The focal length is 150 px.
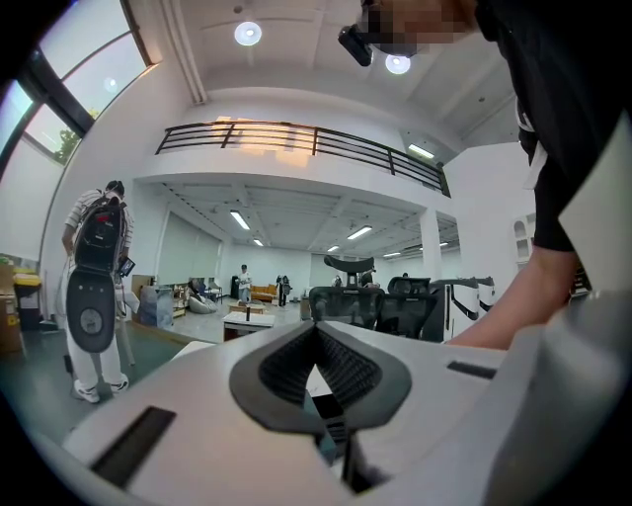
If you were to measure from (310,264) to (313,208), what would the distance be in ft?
10.282

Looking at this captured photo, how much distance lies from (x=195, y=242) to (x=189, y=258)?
0.542 meters

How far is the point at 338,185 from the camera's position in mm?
2034

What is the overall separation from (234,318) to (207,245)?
4466 millimetres

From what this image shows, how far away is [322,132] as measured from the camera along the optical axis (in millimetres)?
2375

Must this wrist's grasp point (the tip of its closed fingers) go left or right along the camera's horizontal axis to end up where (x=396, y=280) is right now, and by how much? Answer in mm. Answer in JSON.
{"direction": "right", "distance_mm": 623}

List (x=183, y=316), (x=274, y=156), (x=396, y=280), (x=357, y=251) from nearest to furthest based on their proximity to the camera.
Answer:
(x=396, y=280), (x=274, y=156), (x=183, y=316), (x=357, y=251)

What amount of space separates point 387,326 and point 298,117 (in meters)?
3.783

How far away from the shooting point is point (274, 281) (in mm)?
5502

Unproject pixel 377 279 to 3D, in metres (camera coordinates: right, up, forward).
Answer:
(2.543, -1.173, 5.815)

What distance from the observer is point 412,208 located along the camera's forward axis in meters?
2.463

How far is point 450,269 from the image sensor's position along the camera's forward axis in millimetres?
4134

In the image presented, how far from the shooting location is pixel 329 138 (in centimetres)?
232.3

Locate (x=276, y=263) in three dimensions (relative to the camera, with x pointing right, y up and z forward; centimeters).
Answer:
(-149.4, -48.8, 561.3)

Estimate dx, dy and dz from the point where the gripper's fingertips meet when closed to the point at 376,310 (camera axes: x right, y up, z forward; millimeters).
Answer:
(423, -373, 862)

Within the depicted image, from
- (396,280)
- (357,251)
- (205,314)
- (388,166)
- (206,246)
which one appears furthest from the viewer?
(357,251)

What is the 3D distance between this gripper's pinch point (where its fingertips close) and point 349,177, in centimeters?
231.6

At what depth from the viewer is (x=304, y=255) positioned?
5.831 m

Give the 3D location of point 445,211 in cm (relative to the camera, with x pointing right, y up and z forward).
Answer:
(262.0, 78.2, 239.9)

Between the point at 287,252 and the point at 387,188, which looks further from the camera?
the point at 287,252

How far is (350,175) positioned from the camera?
2069mm

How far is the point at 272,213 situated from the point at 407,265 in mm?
5561

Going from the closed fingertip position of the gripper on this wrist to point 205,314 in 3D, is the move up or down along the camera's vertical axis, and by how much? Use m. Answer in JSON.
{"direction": "down", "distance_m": 1.857}

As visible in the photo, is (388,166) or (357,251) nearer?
(388,166)

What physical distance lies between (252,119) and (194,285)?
509.1 cm

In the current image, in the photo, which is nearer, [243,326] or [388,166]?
[243,326]

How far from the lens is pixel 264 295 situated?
5402 millimetres
